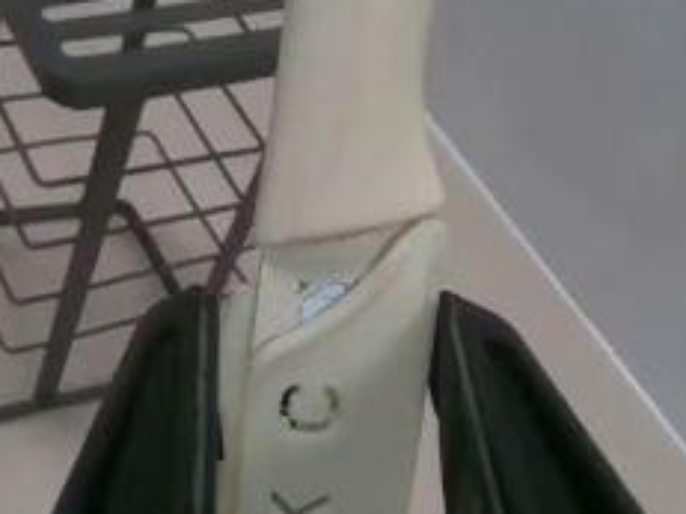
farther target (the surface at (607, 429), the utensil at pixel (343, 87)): the surface at (607, 429)
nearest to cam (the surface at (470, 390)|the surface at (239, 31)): the surface at (470, 390)
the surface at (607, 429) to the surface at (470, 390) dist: 55.8 cm
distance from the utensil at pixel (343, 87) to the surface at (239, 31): 23.4 cm
